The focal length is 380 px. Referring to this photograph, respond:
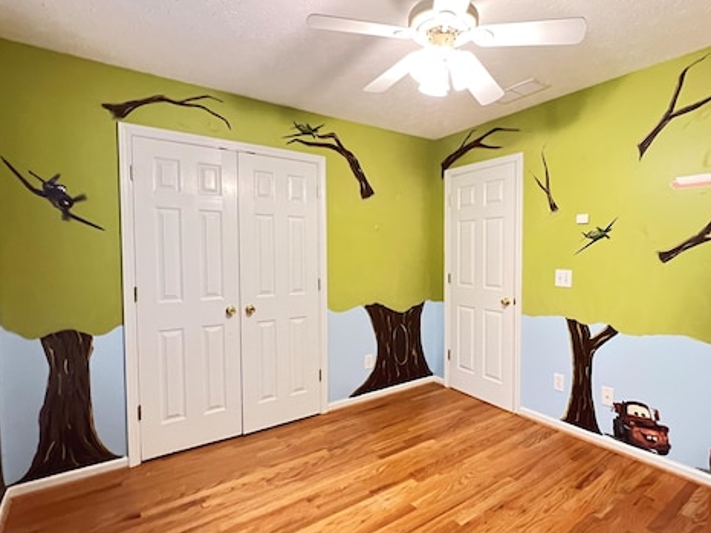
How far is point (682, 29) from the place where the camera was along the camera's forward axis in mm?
1685

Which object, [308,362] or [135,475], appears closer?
[135,475]

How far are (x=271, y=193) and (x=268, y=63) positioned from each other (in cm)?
88

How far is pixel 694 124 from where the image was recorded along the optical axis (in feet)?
6.13

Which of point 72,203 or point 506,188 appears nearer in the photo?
point 72,203

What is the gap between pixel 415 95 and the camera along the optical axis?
2.62 m

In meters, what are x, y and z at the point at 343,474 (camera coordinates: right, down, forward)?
(-0.05, 1.21, 2.23)

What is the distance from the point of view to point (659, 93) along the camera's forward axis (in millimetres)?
2007

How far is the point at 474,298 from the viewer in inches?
128

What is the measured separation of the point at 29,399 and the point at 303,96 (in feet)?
7.82

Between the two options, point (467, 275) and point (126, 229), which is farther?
point (467, 275)

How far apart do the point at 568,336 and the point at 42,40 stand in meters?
3.54

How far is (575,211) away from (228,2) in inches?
91.6

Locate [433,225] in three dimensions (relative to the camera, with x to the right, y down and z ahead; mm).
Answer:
(791, -402, 3645)

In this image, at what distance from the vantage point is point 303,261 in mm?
3029

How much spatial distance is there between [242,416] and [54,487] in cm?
99

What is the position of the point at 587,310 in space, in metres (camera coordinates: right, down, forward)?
(1.61, 0.31, 2.40)

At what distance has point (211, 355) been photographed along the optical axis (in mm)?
2711

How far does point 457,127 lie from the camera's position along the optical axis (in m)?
3.25

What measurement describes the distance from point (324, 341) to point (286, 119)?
1.73m

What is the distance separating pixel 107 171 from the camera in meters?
2.45
